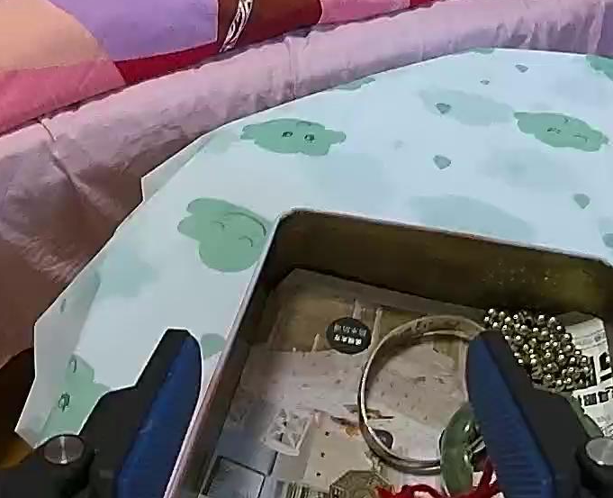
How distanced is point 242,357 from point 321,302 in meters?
0.051

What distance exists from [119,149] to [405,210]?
49.9 cm

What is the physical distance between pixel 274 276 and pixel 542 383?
0.123m

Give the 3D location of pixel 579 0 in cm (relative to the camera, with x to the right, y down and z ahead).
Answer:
(64.9, -58.1, 110.7)

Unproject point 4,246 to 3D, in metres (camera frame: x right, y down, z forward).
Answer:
(-0.395, 0.004, 0.651)

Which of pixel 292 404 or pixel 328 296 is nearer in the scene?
pixel 292 404

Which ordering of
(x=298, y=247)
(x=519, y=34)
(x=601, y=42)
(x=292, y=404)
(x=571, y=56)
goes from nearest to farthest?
(x=292, y=404), (x=298, y=247), (x=571, y=56), (x=519, y=34), (x=601, y=42)

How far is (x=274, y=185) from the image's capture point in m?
0.313

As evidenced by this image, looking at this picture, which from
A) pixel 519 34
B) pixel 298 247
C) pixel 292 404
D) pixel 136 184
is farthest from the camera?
pixel 519 34

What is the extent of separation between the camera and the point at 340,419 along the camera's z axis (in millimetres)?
207

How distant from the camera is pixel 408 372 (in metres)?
0.224

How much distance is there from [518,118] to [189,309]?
0.269m

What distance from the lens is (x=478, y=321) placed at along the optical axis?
24.1cm

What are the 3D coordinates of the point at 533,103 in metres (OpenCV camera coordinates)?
(0.172, -0.108, 0.384)

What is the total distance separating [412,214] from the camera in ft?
0.986

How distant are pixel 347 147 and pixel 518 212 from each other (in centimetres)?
11.2

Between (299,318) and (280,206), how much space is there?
80 mm

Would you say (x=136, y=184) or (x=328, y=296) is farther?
(x=136, y=184)

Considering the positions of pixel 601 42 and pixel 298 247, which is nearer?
pixel 298 247

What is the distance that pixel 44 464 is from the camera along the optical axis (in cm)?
7.5

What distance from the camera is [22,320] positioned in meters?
0.719

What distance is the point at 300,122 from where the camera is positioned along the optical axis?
1.177 ft

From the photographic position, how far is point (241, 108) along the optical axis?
0.767 metres
